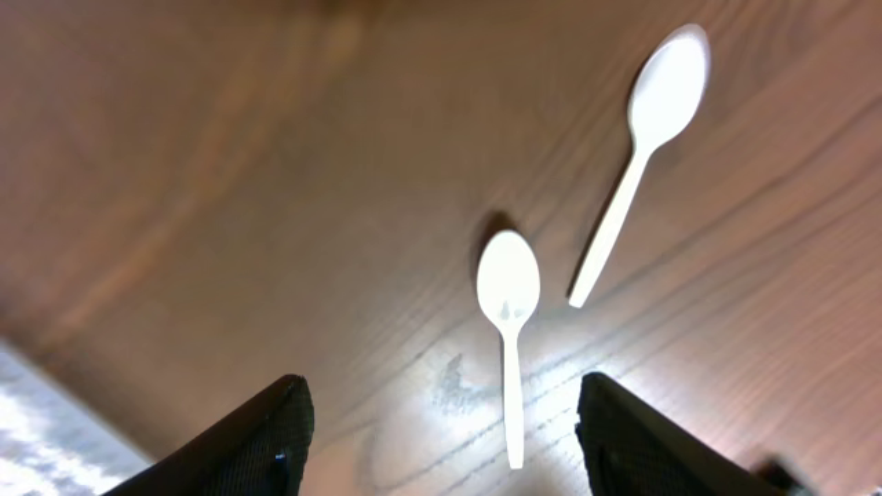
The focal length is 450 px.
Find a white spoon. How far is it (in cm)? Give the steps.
Position in the image: (671, 80)
Opposite edges: (577, 272), (700, 27)
Size in pixels = √((700 - 577)² + (272 - 27)²) = 274 px
Physical size ≈ 15.5 cm
Distance from the camera = focal length × physical size / size in pixels = 450 × 15.5 / 274 = 25.5 cm
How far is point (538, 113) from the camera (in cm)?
26.1
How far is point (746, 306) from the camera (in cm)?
28.0
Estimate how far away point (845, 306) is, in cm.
27.8
